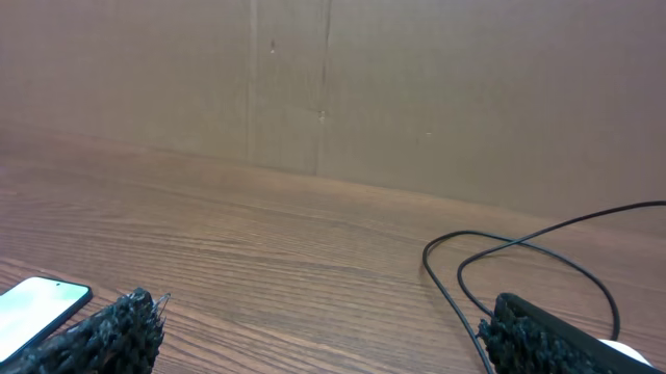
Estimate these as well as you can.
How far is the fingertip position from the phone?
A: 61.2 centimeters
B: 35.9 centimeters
B: 35.9 centimeters

